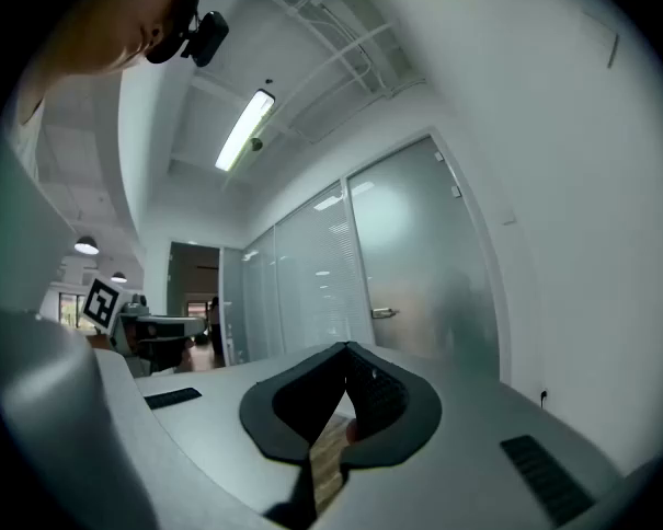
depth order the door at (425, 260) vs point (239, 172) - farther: point (239, 172)
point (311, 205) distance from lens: 1.83 m
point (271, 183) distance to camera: 2.54 m
